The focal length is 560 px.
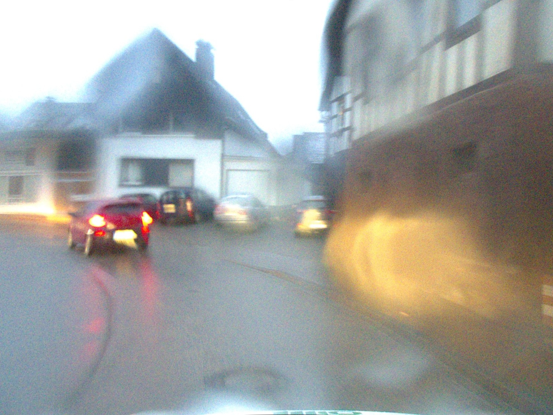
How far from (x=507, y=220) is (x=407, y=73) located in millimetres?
3927

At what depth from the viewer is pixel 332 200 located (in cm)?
2076

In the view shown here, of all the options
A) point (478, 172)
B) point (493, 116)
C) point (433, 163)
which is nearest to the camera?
point (493, 116)

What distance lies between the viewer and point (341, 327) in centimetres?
709

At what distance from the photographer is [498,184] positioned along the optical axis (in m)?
6.98

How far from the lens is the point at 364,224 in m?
12.0

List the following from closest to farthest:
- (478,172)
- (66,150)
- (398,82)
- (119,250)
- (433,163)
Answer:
(478,172)
(433,163)
(398,82)
(119,250)
(66,150)

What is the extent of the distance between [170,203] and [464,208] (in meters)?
17.9

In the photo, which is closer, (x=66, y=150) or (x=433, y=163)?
(x=433, y=163)

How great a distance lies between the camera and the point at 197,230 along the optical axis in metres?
24.4

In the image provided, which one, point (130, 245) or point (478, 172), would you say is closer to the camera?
point (478, 172)

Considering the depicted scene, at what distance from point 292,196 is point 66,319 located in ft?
80.8

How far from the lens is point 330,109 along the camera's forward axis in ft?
89.8

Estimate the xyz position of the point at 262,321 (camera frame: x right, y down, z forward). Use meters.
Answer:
(-0.18, 1.44, 7.43)

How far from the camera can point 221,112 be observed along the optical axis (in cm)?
2862

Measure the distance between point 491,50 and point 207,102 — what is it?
75.2 ft

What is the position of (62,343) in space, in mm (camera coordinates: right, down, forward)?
(-2389, 1446, 6303)

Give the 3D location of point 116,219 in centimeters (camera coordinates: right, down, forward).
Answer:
(-415, 30, 1459)

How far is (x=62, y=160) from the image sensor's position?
31.5m

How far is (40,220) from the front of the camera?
105ft

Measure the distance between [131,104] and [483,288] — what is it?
25.6m

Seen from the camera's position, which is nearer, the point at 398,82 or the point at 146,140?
the point at 398,82

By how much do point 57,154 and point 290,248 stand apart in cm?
1960
